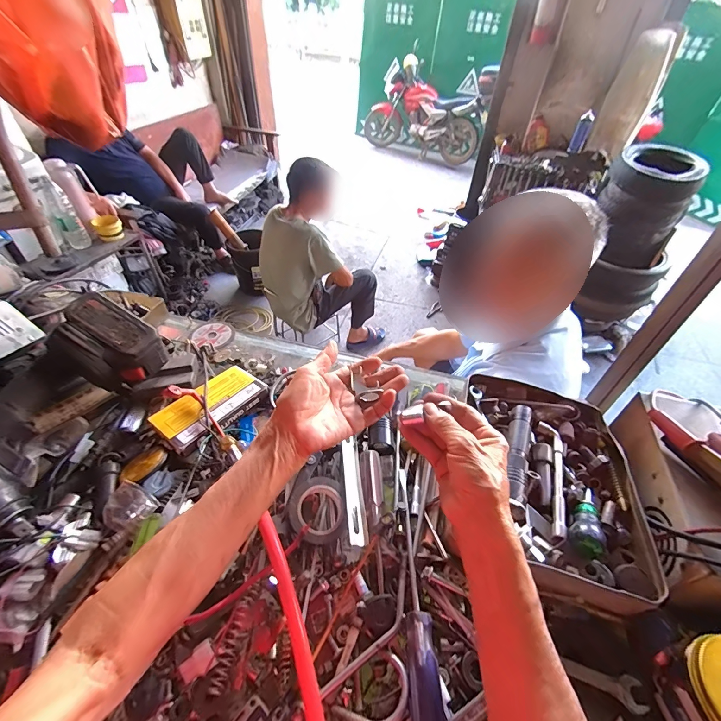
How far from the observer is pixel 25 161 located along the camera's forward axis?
1.385m

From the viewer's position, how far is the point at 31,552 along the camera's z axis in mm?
339

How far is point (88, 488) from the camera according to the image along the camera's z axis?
0.414m

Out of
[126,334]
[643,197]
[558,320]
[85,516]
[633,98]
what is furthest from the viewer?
[633,98]

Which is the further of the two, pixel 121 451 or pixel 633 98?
pixel 633 98

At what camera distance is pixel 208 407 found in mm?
462

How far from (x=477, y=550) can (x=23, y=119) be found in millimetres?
2494

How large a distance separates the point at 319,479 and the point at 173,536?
0.153 m

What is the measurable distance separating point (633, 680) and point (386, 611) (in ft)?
0.708

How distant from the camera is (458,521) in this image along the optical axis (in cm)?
29.8

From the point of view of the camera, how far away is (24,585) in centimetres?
32.6

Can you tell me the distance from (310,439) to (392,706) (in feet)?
0.732

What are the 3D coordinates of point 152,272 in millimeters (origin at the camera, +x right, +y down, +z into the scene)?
(-1144, -483, 1934)

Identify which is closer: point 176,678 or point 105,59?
point 105,59

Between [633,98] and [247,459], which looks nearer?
[247,459]

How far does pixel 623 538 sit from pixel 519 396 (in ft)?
0.627

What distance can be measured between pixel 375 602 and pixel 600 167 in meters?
2.350

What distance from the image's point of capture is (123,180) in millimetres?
1959

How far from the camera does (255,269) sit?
6.860 feet

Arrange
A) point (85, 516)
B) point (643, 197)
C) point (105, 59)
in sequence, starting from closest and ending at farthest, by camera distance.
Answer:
point (105, 59), point (85, 516), point (643, 197)

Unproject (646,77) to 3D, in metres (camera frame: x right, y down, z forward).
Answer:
(1.439, -1.423, 1.768)

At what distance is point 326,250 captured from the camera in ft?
4.959

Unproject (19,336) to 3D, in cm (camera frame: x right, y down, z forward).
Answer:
(-42.8, -3.1, 44.1)
